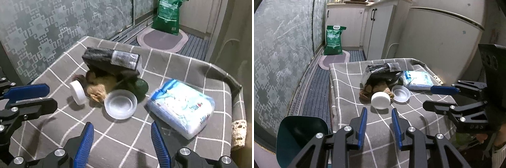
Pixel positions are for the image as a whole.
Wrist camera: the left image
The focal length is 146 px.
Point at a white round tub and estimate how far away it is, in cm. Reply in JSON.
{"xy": [78, 94], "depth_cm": 16.8}
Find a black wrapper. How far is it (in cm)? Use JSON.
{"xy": [112, 62], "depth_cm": 17.3}
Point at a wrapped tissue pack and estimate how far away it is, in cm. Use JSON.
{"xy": [181, 108], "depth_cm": 15.1}
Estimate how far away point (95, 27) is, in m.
0.767
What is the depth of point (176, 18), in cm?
115.9
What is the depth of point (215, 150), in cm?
12.0
